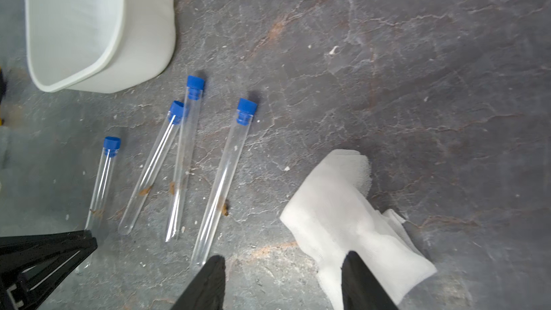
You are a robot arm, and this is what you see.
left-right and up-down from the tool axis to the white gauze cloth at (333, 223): 3.4 centimeters right, 2.1 centimeters down
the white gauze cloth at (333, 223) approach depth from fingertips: 4.9 centimeters
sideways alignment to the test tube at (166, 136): 12.7 centimeters left
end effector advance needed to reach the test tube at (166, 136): 16.1 centimeters
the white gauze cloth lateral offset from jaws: 3.4 centimeters right
